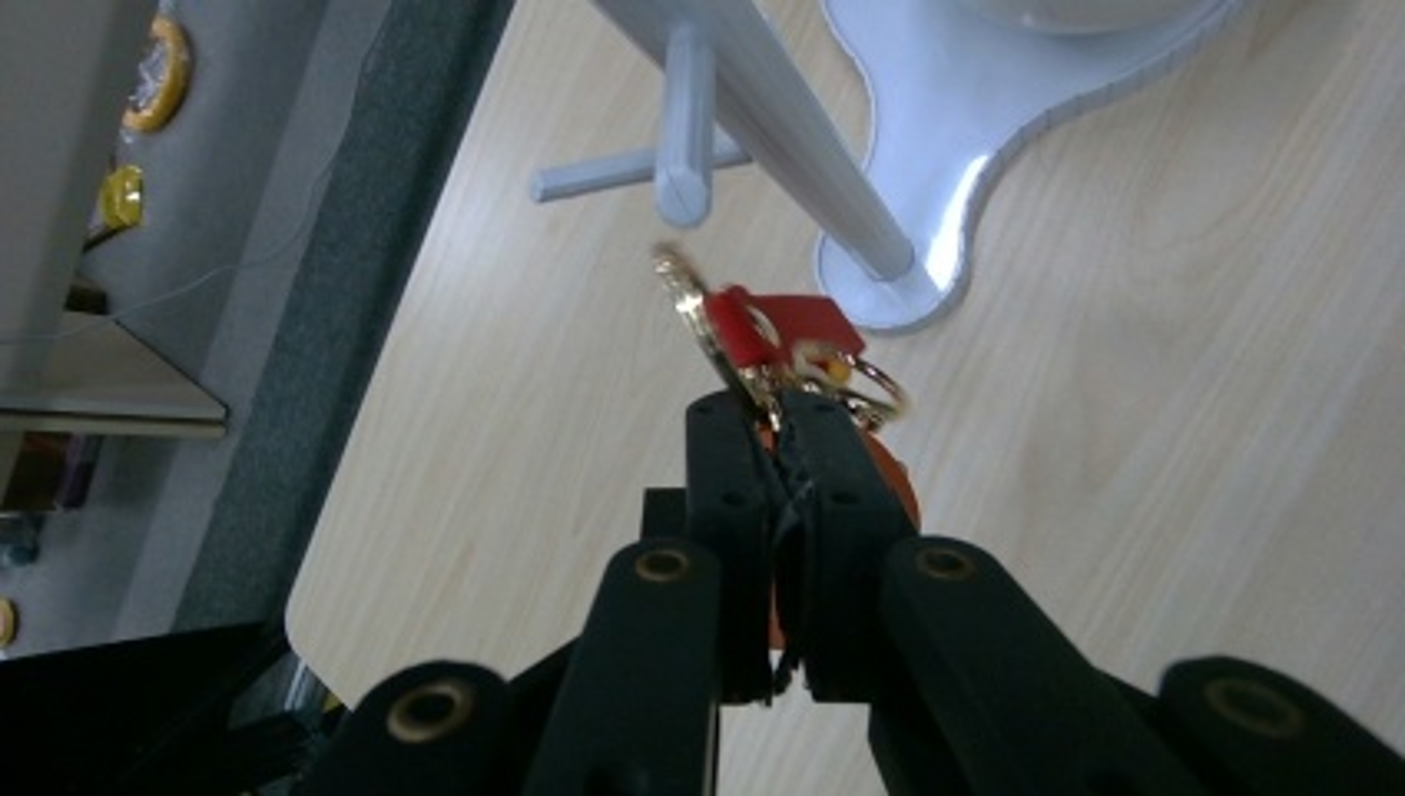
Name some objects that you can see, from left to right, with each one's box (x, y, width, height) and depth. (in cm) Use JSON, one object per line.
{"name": "yellow object", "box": [99, 166, 43, 66], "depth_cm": 194.4}
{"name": "yellow object", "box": [123, 13, 66, 120], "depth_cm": 190.8}

